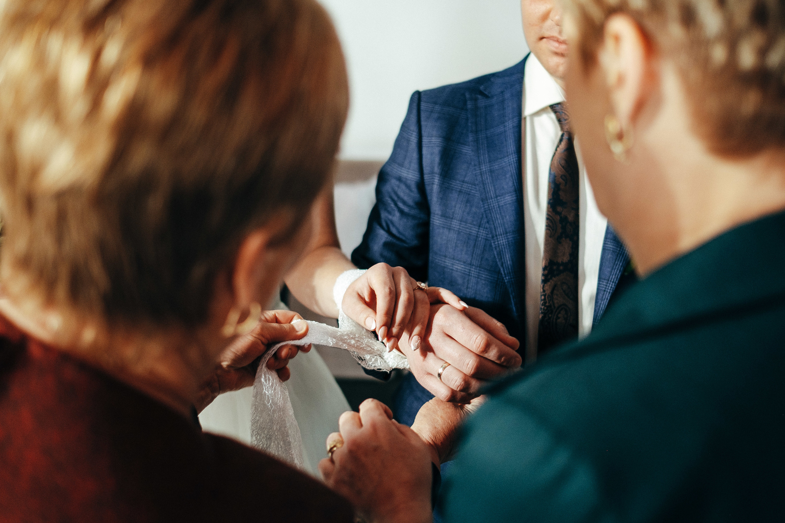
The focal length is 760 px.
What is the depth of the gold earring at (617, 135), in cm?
43.0
